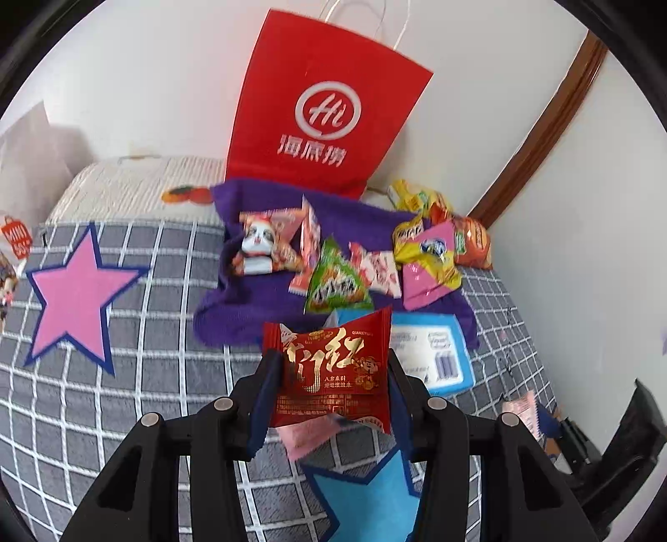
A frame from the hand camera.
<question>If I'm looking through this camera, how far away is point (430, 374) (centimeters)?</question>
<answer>21.4 centimeters</answer>
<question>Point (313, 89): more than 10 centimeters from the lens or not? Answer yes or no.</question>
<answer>yes</answer>
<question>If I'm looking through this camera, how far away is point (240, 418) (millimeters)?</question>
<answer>68 millimeters</answer>
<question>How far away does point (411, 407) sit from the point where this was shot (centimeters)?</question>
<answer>7.2 centimeters</answer>
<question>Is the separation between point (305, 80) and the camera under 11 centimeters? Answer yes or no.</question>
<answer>no</answer>
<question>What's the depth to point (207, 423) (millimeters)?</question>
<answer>62 millimeters</answer>
